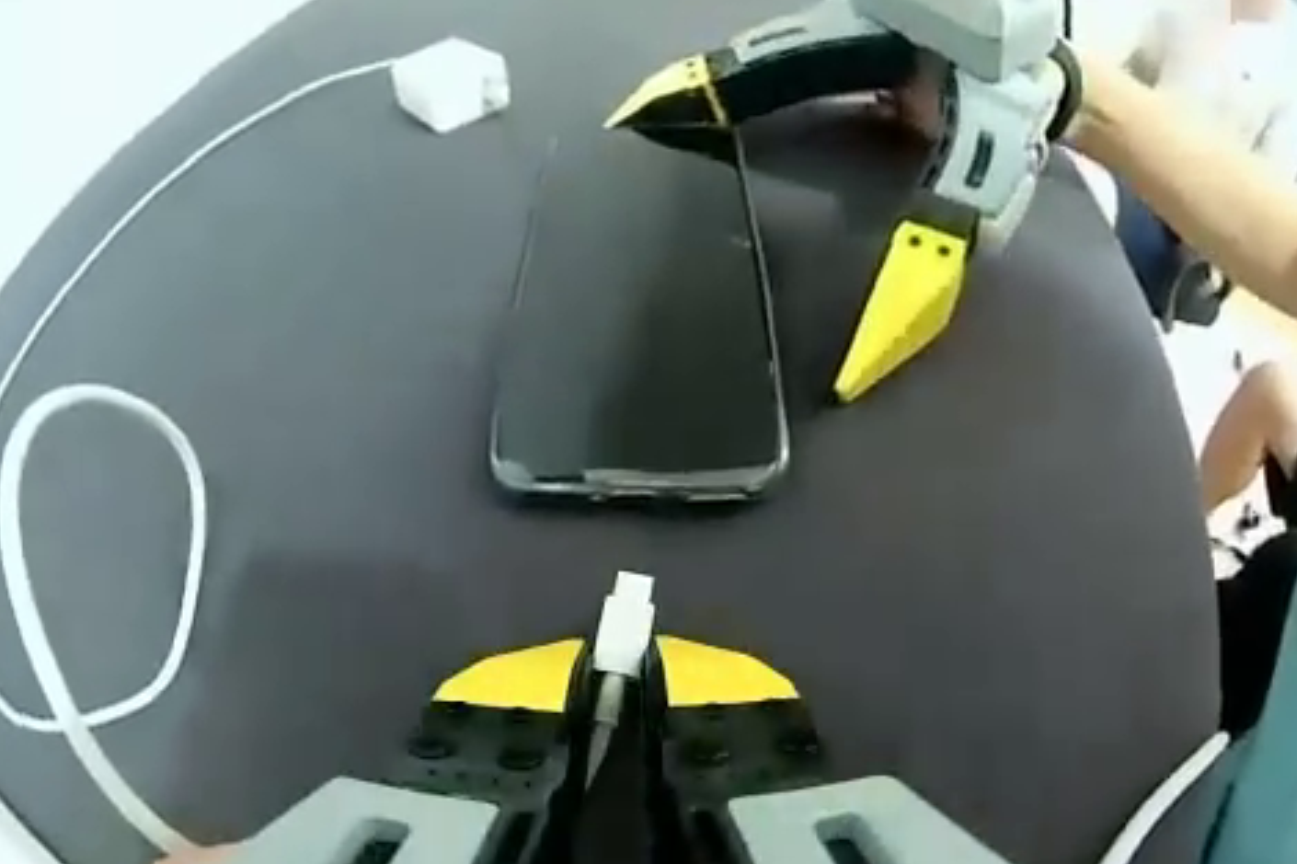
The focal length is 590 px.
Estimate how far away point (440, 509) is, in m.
0.143
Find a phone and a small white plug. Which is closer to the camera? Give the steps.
Phone: at (641, 354), depth ≈ 16.0 cm
Small white plug: at (451, 84), depth ≈ 24.6 cm
Depths: 16.0 < 24.6
Closer to the camera: phone
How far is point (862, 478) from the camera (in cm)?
14.0
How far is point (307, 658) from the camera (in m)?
0.120
